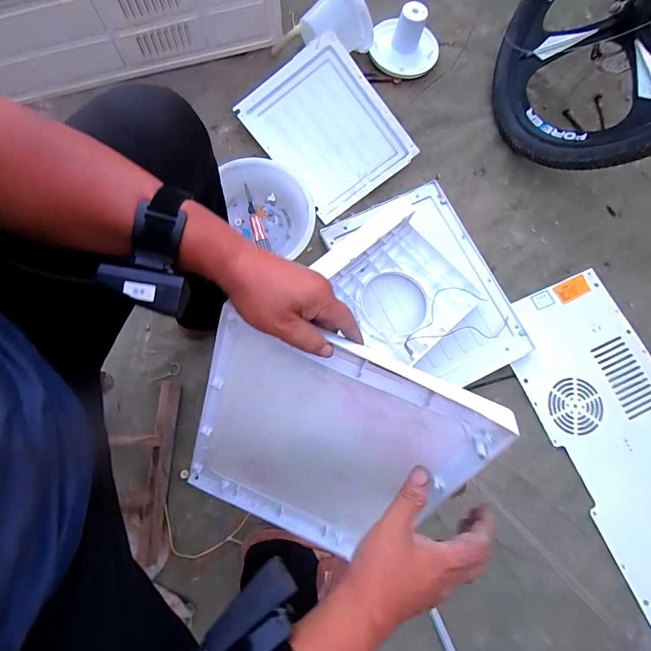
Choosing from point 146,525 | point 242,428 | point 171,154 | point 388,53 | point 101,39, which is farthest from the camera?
point 388,53

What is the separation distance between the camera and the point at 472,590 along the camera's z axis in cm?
71.1

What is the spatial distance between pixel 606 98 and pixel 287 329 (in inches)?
44.73

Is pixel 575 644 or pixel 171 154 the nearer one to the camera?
pixel 171 154

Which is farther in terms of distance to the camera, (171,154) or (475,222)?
(475,222)

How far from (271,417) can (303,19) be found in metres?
0.922

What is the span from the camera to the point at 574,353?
2.664 ft

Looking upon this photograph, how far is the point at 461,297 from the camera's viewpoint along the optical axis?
770 millimetres

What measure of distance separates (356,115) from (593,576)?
107.9 centimetres

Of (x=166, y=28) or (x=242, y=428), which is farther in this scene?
(x=166, y=28)

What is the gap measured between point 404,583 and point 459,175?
33.35 inches

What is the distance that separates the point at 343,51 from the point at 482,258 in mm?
577

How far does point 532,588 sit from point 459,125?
3.297 ft

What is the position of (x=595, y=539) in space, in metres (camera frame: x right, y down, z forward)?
(0.524, 0.416, 0.760)

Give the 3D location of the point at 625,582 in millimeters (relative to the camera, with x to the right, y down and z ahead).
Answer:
(566, 485, 746)

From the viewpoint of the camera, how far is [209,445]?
53.2cm

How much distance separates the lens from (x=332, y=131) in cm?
85.8

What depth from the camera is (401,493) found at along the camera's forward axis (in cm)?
33.9

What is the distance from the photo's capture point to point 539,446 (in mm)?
775

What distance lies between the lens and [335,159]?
0.861m

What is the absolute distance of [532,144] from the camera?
2.679 ft

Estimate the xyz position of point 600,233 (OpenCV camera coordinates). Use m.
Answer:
(0.630, -0.214, 0.860)

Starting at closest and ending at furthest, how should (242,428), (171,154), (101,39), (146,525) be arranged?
(171,154) → (242,428) → (146,525) → (101,39)
